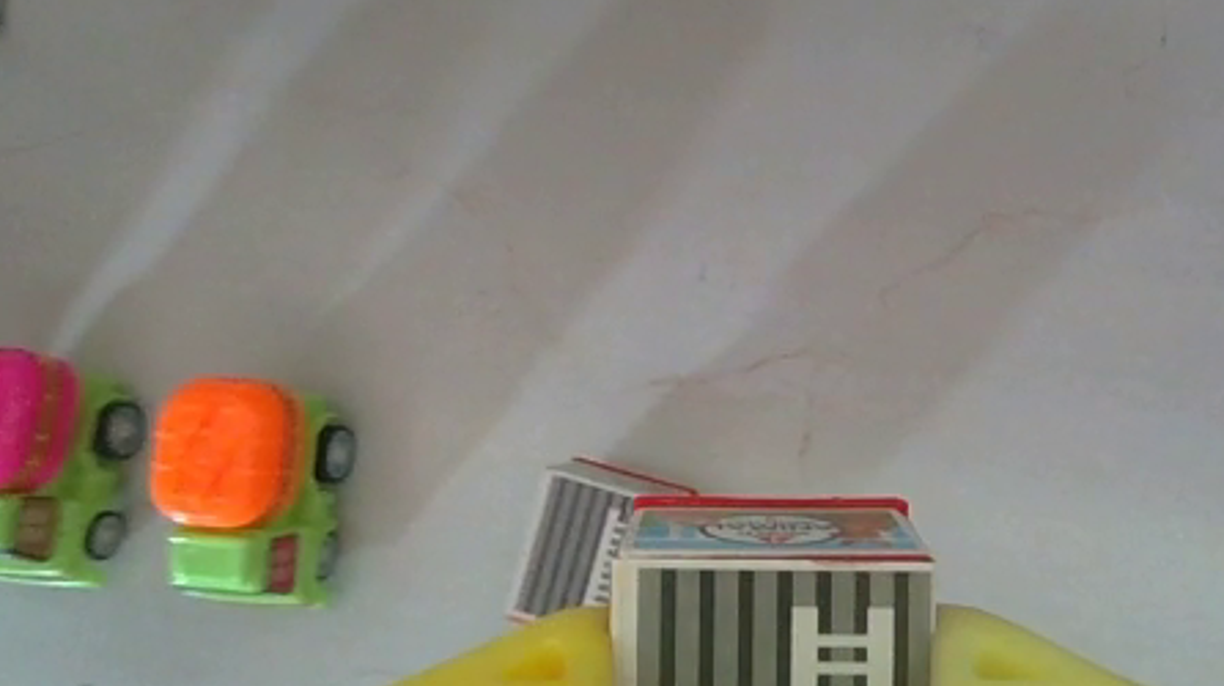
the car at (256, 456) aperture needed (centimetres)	4
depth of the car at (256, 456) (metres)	0.21
